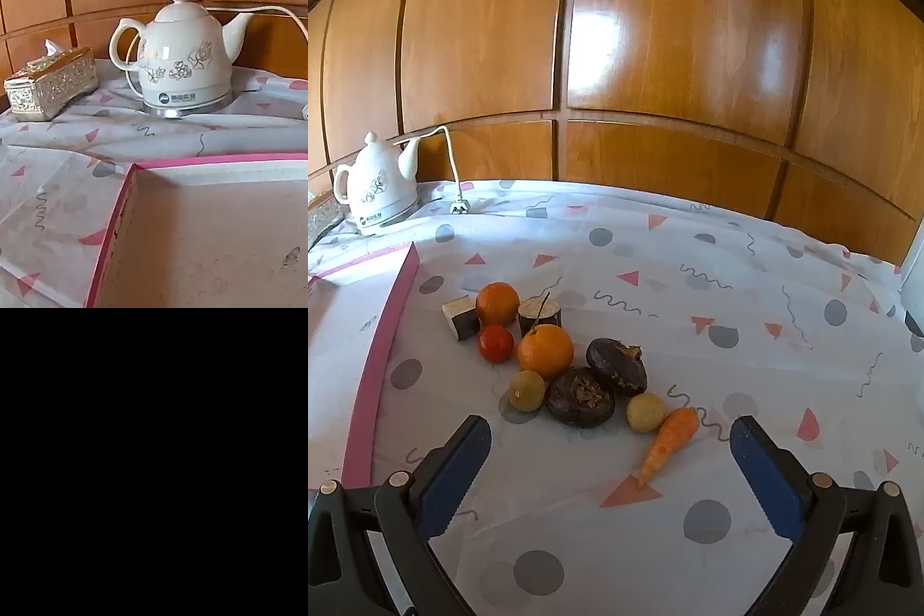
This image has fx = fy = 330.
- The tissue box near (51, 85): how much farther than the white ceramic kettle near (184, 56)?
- ~14.2 centimeters
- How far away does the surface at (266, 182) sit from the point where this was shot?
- ~31.1 centimeters
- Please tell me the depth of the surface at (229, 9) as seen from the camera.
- ~53.6 centimeters
